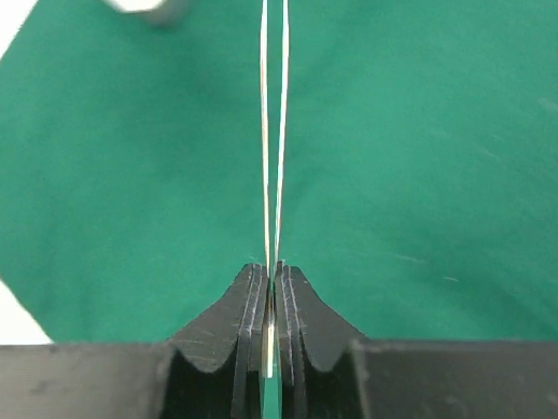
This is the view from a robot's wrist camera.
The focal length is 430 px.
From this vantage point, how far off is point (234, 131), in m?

0.311 m

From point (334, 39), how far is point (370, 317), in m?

0.189 m

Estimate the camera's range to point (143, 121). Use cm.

33.2 cm

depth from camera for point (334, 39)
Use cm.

29.0 cm

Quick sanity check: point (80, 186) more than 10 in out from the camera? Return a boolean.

true

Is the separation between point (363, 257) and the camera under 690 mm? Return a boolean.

true

